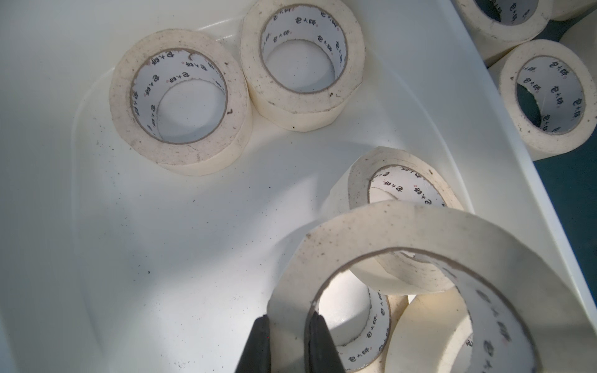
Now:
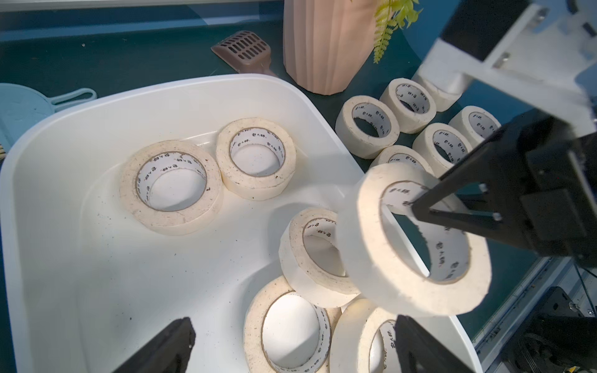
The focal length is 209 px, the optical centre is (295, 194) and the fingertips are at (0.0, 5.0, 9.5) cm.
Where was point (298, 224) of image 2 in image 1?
[362, 175]
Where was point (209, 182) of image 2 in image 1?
[230, 100]
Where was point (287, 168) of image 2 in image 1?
[349, 79]
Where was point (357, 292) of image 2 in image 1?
[445, 287]
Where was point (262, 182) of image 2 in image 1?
[309, 102]
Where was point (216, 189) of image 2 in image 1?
[241, 111]
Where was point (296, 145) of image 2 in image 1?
[366, 39]
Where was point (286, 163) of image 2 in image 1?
[347, 71]
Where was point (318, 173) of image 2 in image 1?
[398, 89]
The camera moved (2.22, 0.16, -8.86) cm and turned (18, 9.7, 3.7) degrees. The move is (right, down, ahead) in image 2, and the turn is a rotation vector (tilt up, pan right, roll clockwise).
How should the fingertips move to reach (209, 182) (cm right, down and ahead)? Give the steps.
Match in image 1: (230, 100)
Lens distortion: small
With the camera's turn undone = (230, 100) rotated by (-18, -9.7, -3.7) degrees = (192, 173)
Disparity in x = 192 - 209 = -17 px
Pixels from centre = 192 - 295 = -103 px
Depth = (focal length * move right - pixels from centre * move ahead) / disparity = (209 * 2.22 - (-103) * (-8.86)) / (-17) = (463.98 - 912.58) / (-17) = -448.6 / (-17) = 26.4 cm
Right of the camera ≈ -11.0 cm
Down from the camera ≈ -1.4 cm
From the fingertips = (right, down, depth) - fingertips = (-11.0, -1.4, 26.4) - (0.0, 5.0, 9.5) = (-11.0, -6.4, 16.9) cm
Between the fingers? no
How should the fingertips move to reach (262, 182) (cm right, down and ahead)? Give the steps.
Match in image 1: (309, 102)
Lens distortion: small
With the camera's turn undone = (309, 102) rotated by (-18, -9.7, -3.7) degrees = (270, 173)
Disparity in y = 173 - 182 = -9 px, too small to triangulate
Depth ≈ 28.1 cm
Right of the camera = (x - centre x) * depth / focal length = (262 - 295) * 28.1 / 209 = -4.4 cm
Down from the camera = (y - centre y) * depth / focal length = (182 - 194) * 28.1 / 209 = -1.6 cm
From the fingertips = (right, down, depth) - fingertips = (-4.4, -1.6, 28.1) - (0.0, 5.0, 9.5) = (-4.4, -6.6, 18.6) cm
Between the fingers? no
